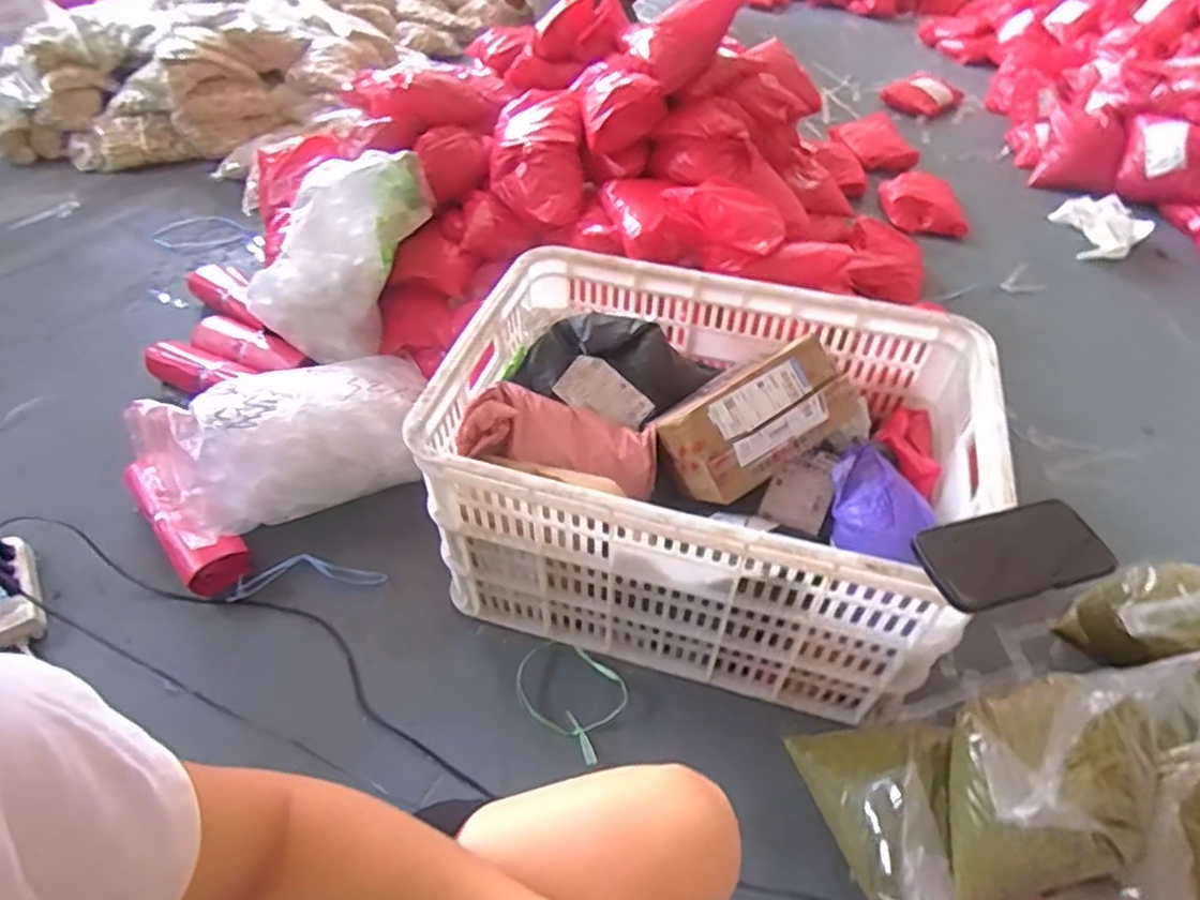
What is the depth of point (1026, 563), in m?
0.607
